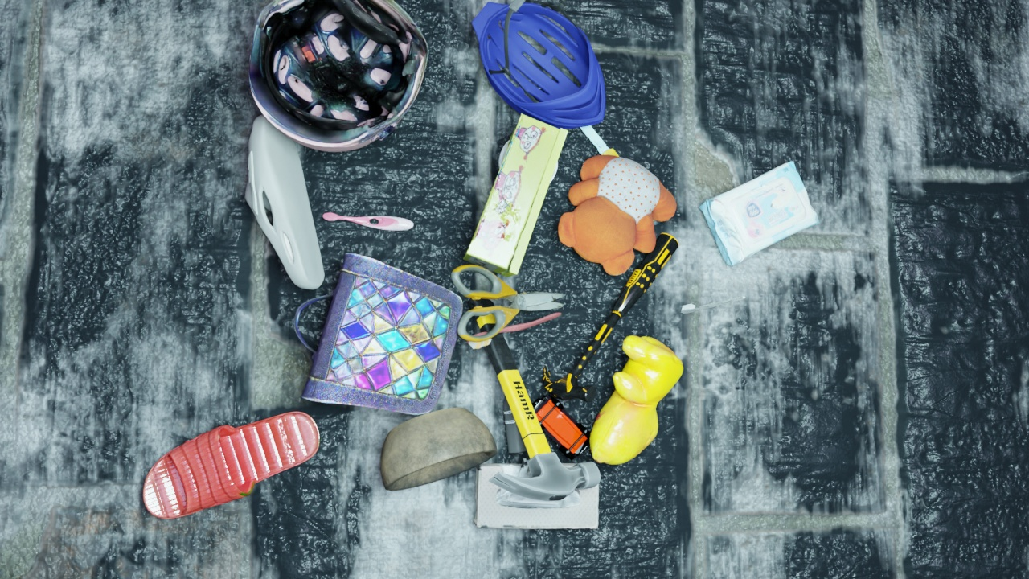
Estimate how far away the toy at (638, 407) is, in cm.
107.4
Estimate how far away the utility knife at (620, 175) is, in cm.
117.9
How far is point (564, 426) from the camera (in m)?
1.076
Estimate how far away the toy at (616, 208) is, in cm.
113.2
